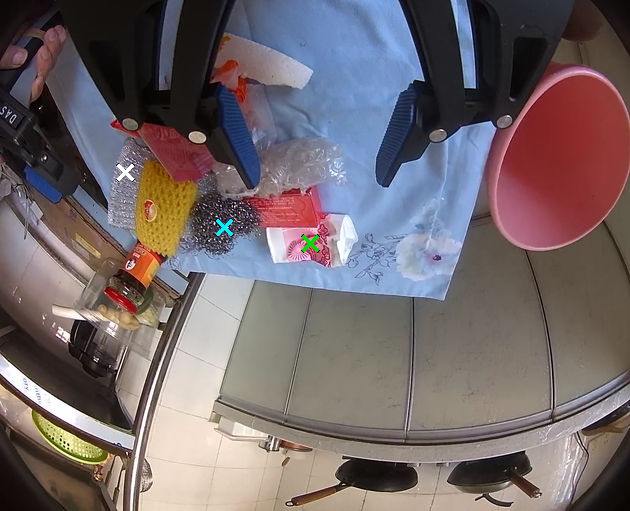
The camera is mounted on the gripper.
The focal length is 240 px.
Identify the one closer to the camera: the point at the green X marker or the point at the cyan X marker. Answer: The point at the cyan X marker
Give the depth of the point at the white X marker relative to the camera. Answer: Around 16.1 cm
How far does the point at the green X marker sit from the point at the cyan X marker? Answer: Around 9.1 cm
